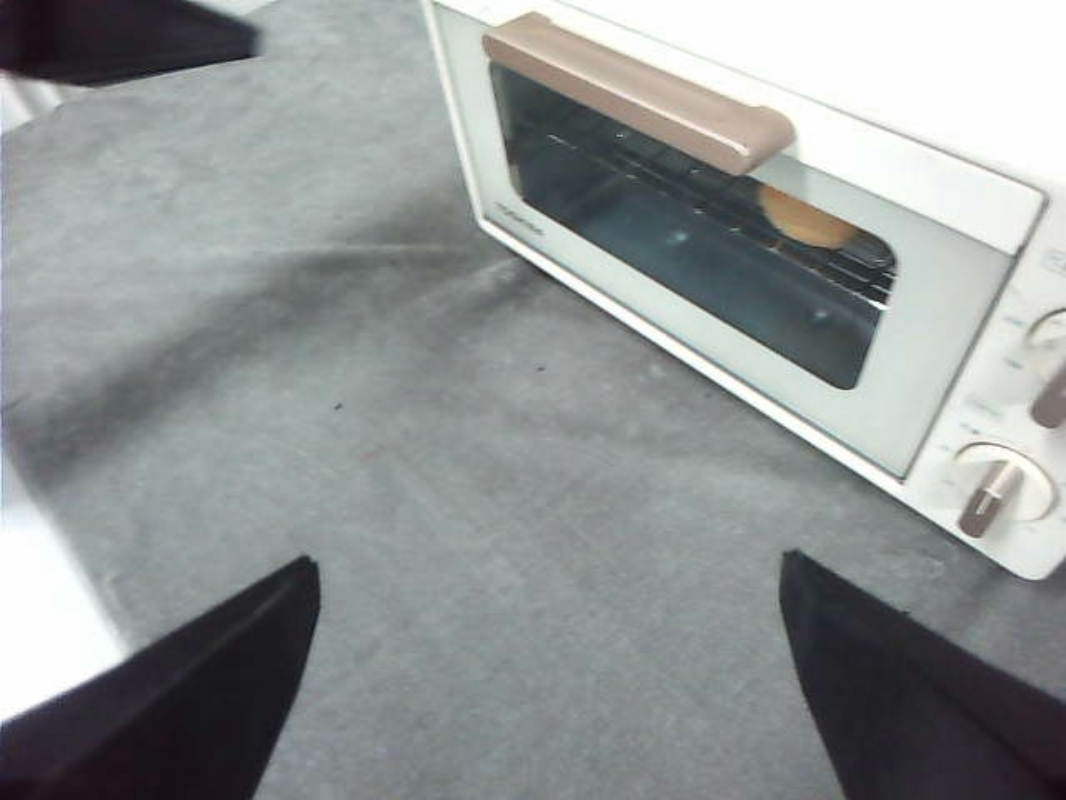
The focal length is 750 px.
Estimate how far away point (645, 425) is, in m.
0.413
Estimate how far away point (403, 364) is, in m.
0.459
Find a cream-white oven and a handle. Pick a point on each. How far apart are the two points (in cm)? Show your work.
Cream-white oven: pixel (893, 370), depth: about 30.0 cm
Handle: pixel (730, 134), depth: about 24.6 cm
Difference across the image: about 10.9 cm
Depth difference = 30.0 - 24.6 = 5.4 cm
Distance = sqrt(difference across the image^2 + depth difference^2) = sqrt(10.9^2 + 5.4^2) = 12.2 cm
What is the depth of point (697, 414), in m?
0.414
